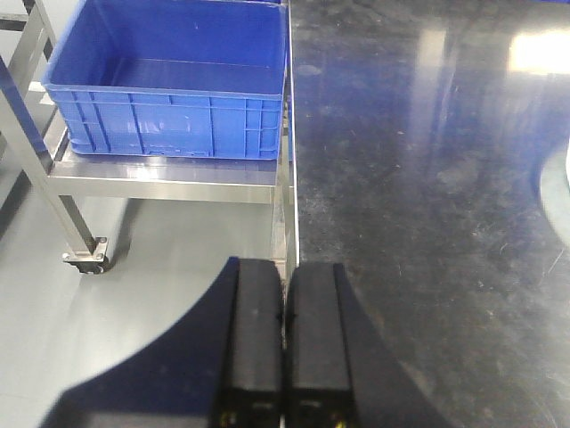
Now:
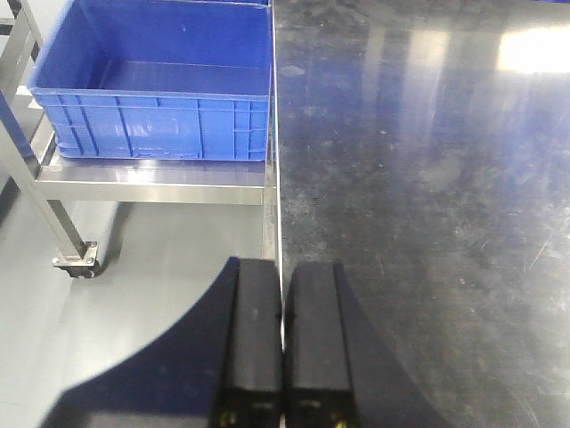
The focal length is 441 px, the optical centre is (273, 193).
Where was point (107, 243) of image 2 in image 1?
[116, 240]
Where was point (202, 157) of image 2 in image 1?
[213, 155]
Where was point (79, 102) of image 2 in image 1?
[92, 98]
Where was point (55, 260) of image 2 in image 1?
[65, 256]
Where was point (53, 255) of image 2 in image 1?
[63, 250]
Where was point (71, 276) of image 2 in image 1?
[81, 272]
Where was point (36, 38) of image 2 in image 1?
[49, 35]
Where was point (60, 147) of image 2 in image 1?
[72, 143]
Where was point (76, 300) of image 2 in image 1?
[84, 296]
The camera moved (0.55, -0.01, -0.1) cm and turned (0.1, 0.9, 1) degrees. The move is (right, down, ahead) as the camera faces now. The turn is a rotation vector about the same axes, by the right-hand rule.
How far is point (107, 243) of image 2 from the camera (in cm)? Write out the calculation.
Match in image 1: (116, 240)
Lens distortion: small
Corrected for the turn = (116, 240) rotated by (-0.1, -0.9, -1) degrees = (109, 244)
Parallax in x = 109 − 107 = 2 px, too small to triangulate
Depth by eye ≈ 125.0 cm
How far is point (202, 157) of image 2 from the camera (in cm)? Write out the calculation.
Match in image 1: (213, 155)
Lens distortion: small
Corrected for the turn = (213, 155) rotated by (-0.1, -0.9, -1) degrees = (205, 157)
Parallax in x = 205 − 202 = 3 px, too small to triangulate
Depth by eye ≈ 88.8 cm
